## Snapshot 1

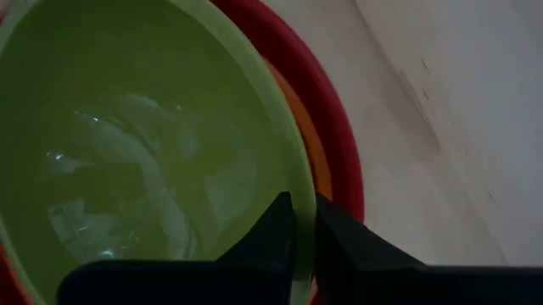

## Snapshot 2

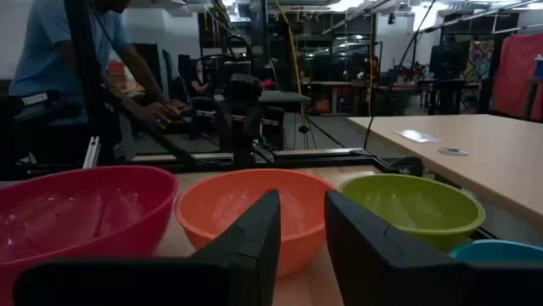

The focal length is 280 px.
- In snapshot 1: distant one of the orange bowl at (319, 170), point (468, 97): Point (468, 97).
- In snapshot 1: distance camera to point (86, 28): 122 millimeters.
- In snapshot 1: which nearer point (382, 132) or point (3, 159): Point (3, 159).
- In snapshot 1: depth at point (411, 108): 226 millimeters.
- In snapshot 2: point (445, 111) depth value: 3592 millimeters.
